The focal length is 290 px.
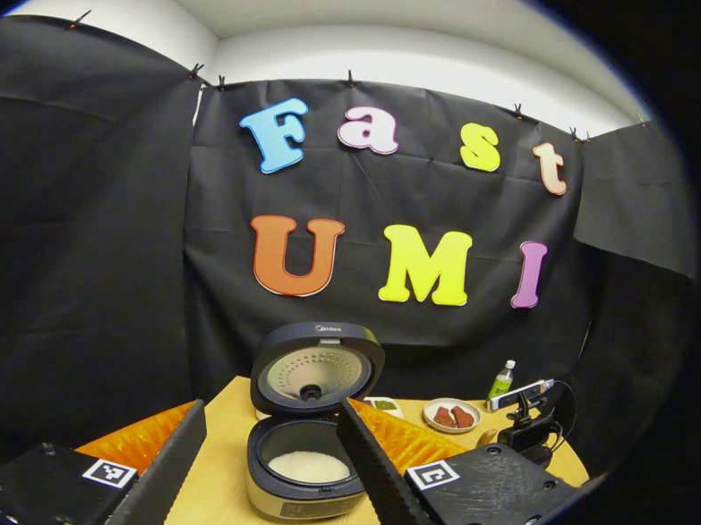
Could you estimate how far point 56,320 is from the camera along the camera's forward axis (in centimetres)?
39.7

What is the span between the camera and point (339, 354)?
16.46 inches

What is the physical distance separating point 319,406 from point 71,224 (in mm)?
750

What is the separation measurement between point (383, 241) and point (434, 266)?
0.670 feet

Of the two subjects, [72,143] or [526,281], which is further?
[526,281]

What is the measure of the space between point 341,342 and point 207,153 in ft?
3.022

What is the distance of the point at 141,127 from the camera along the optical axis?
0.612 metres

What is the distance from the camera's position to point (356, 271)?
3.127 ft

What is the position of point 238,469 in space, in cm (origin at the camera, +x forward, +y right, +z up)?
(38.3, -18.6, -45.7)

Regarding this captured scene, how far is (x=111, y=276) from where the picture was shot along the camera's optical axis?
0.573 metres

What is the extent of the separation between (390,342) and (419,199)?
0.558m

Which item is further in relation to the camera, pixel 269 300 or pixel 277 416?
pixel 269 300

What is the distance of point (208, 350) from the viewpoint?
881 millimetres

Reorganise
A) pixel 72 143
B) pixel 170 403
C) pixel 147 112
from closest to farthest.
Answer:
pixel 72 143
pixel 147 112
pixel 170 403

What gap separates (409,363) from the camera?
936 mm

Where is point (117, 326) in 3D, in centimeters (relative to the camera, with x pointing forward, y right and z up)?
(58.4, -64.0, -19.9)

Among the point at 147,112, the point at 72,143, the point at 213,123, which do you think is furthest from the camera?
the point at 213,123

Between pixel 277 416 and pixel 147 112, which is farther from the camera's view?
pixel 147 112

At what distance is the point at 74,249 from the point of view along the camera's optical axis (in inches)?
17.98

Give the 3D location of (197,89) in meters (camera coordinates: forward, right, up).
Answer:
(0.812, -0.536, 0.802)

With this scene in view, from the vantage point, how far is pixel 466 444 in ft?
1.779

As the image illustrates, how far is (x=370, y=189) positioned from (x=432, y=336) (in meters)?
0.614

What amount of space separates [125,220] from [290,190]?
552mm
